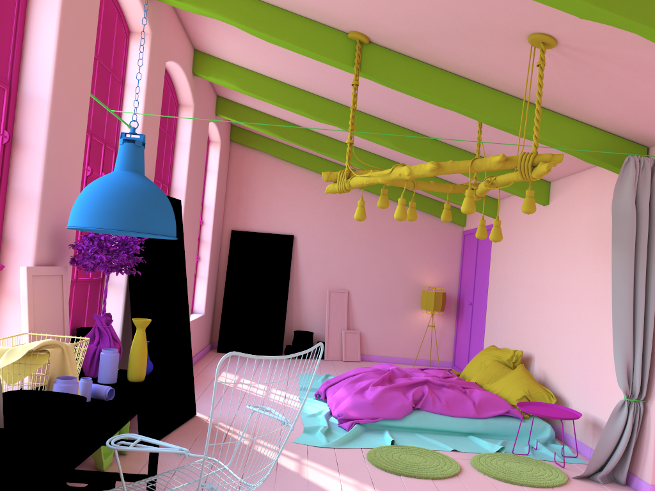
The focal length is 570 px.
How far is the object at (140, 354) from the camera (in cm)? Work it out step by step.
Edges: (141, 318), (135, 382)
Physical size ≈ 40.2 cm
Size in pixels = sqrt((141 - 135)^2 + (382 - 318)^2) = 64 px
Distance from the camera = focal length * physical size / size in pixels = 570 * 40.2 / 64 = 358.0 cm
